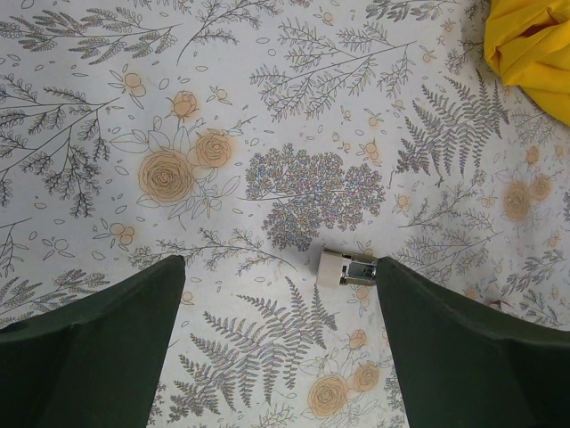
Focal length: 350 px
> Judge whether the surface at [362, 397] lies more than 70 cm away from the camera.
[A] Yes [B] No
B
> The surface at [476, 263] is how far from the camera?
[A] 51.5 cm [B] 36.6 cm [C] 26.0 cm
B
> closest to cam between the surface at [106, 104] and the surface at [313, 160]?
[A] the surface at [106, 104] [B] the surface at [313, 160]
A
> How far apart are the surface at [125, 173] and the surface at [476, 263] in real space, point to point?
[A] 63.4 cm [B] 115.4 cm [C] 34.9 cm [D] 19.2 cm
C
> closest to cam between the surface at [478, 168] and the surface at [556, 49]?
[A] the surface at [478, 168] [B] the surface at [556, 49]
B
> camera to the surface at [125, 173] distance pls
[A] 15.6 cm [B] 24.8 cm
B
